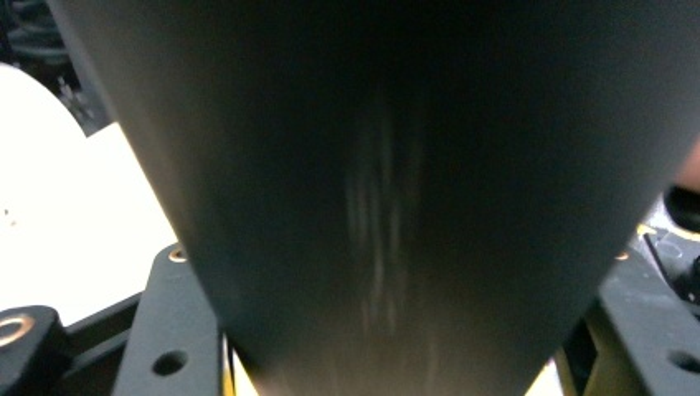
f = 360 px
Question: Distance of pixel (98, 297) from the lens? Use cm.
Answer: 28.7

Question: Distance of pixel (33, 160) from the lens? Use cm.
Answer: 26.3

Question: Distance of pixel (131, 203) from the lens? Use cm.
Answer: 38.4

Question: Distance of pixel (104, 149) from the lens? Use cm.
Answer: 47.5

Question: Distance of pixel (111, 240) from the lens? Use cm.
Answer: 34.0

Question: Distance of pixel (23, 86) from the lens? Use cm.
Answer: 21.3

